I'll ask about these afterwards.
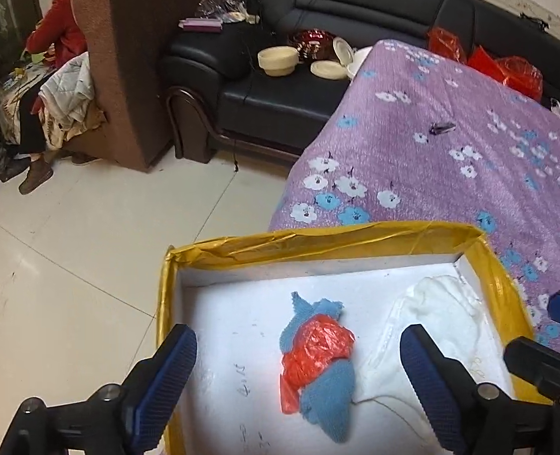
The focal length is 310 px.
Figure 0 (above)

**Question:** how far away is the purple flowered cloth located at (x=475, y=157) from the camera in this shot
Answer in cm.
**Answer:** 31.0 cm

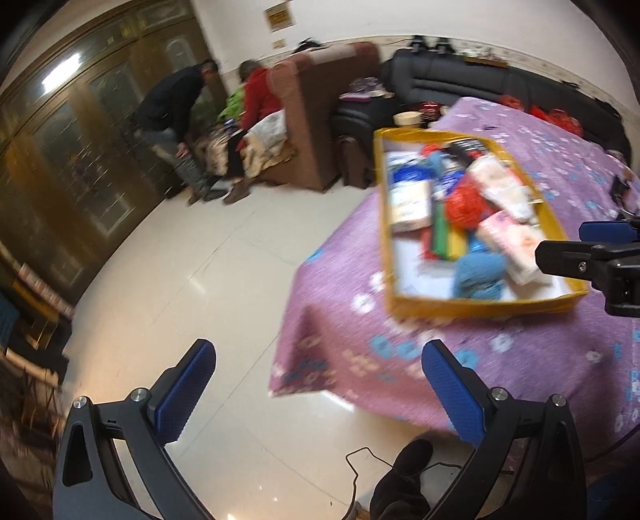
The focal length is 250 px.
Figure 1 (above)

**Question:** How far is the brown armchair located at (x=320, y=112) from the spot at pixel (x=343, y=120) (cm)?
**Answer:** 14.0 cm

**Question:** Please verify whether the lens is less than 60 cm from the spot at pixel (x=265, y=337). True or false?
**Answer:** False

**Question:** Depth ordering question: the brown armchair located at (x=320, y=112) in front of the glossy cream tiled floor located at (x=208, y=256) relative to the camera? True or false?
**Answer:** True

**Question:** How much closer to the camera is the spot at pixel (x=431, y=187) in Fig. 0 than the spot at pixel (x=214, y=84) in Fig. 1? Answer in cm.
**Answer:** 191.8 cm

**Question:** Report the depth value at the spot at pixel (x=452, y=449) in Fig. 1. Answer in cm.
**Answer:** 62.5 cm

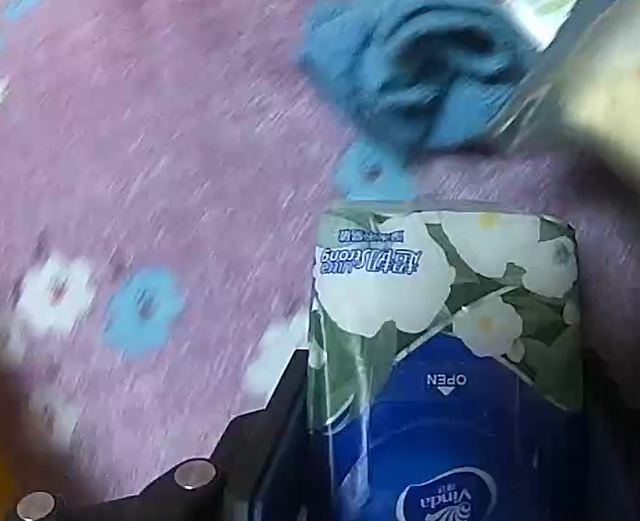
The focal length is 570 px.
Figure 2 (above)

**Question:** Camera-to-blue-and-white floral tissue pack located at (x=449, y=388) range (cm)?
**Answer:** 9.8 cm

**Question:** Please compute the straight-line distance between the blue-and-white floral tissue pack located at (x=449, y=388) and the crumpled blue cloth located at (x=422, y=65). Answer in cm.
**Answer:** 6.7 cm

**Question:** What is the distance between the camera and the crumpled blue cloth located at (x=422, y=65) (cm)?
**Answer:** 11.4 cm

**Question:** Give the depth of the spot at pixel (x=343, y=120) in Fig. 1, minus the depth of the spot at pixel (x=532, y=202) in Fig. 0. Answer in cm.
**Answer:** 95.4 cm

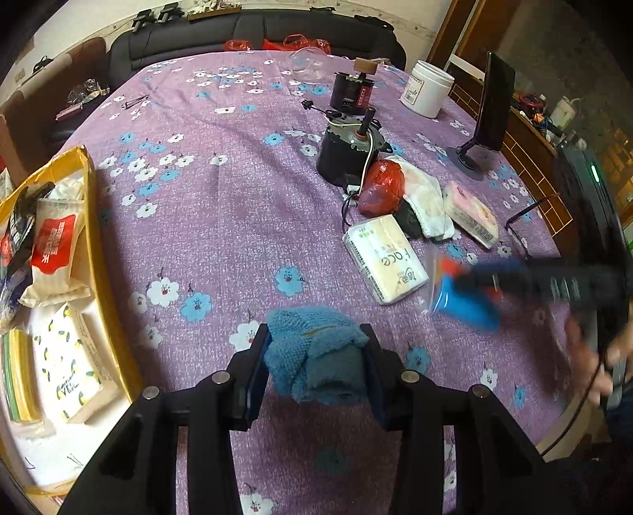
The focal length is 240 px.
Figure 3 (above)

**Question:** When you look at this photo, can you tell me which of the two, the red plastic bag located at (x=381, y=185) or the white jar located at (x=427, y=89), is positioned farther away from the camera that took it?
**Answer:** The white jar

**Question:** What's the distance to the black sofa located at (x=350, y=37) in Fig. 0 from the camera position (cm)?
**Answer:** 111.9 cm

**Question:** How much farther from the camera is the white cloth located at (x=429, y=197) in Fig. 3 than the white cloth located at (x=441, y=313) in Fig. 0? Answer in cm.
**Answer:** 3.8 cm

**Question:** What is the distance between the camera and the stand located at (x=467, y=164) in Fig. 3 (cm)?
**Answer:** 32.6 cm

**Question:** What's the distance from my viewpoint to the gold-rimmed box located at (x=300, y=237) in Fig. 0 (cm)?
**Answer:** 18.0 cm

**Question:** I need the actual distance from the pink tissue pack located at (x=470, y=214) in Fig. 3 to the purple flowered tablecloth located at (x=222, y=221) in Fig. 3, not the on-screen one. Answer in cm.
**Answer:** 24.6 cm

